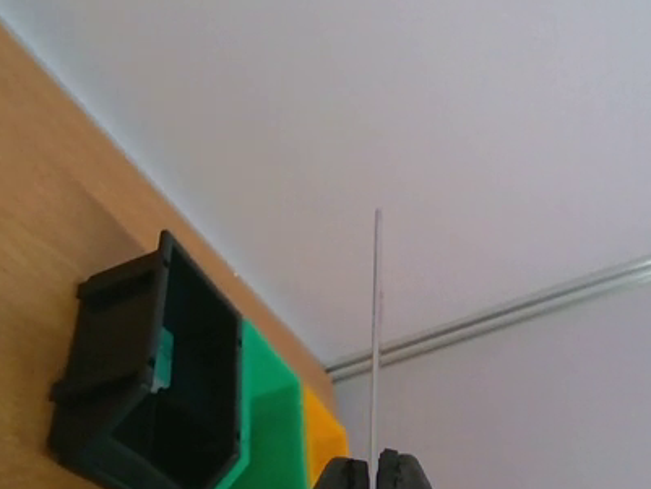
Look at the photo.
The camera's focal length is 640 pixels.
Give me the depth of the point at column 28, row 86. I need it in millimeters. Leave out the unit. 536
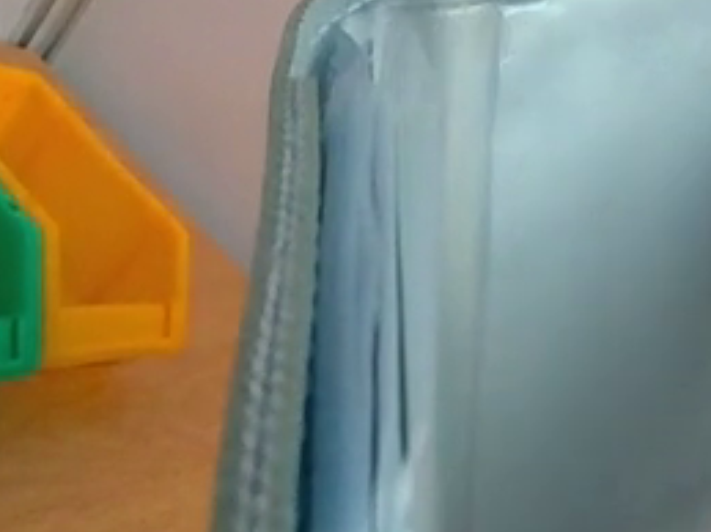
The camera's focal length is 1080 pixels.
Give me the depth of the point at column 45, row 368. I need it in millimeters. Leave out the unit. 500
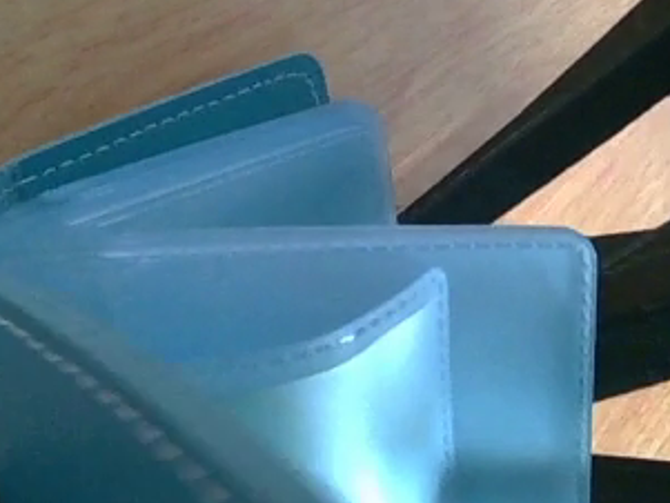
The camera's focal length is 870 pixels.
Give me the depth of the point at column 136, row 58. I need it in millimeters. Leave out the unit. 135
